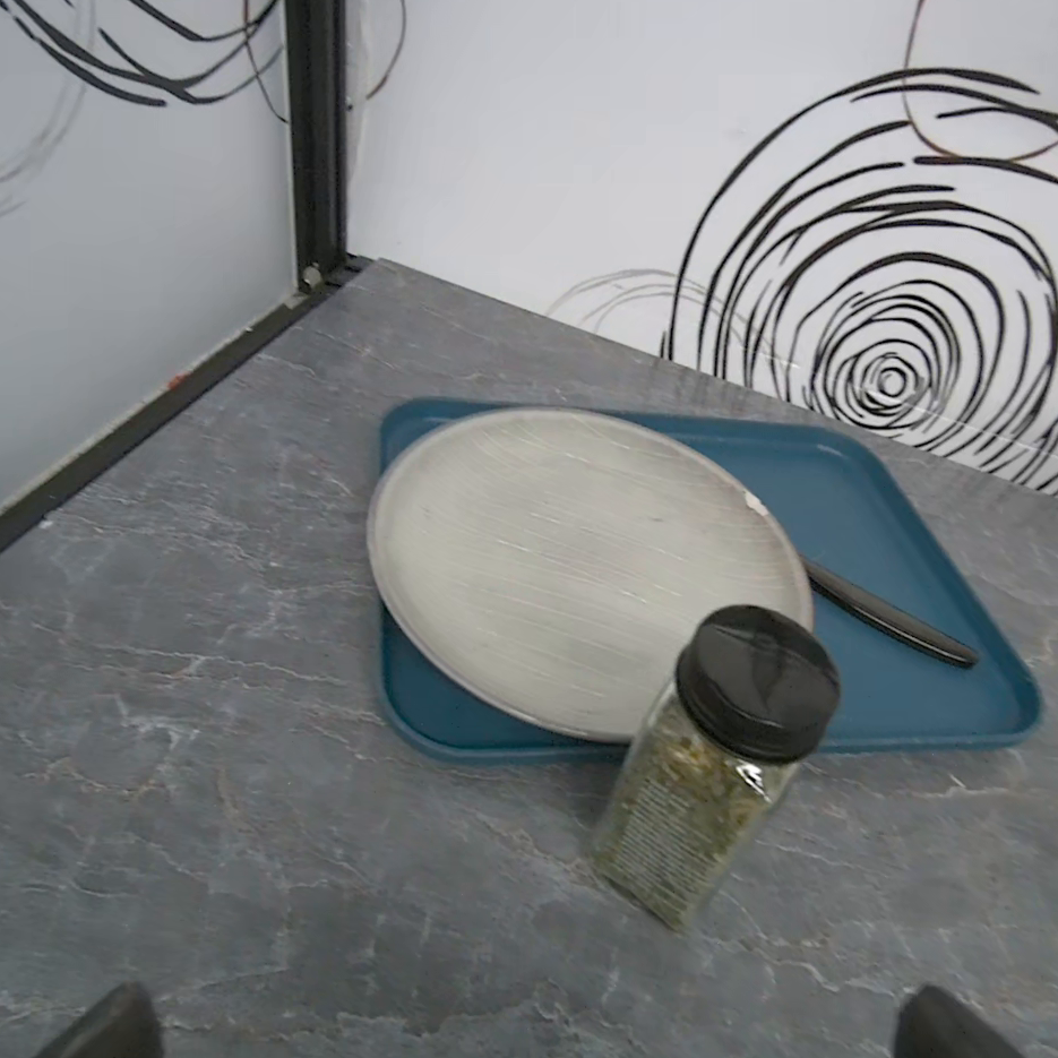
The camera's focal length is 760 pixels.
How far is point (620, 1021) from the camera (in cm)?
23.9
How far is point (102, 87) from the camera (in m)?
0.377
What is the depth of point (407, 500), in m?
0.350
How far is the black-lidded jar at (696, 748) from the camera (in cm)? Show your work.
Physical size ≈ 4.0 cm
Edge pixels: (649, 715), (776, 803)
Apparent size = √((776 - 649)² + (803 - 715)²) = 155 px
Depth = focal length · physical size / apparent size = 760 · 4.0 / 155 = 19.6 cm
